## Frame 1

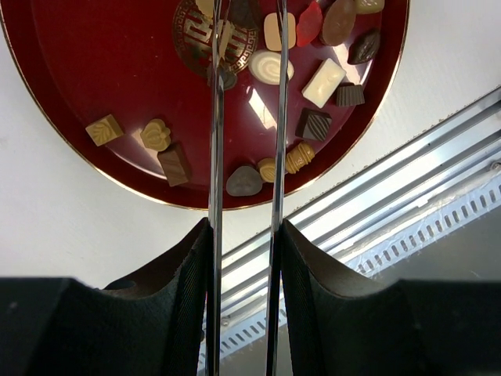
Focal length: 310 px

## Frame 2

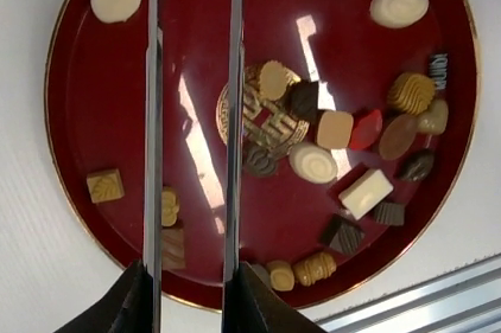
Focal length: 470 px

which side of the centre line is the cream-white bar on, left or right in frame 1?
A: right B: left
A: right
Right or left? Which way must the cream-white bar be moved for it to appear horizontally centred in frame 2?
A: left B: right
A: left
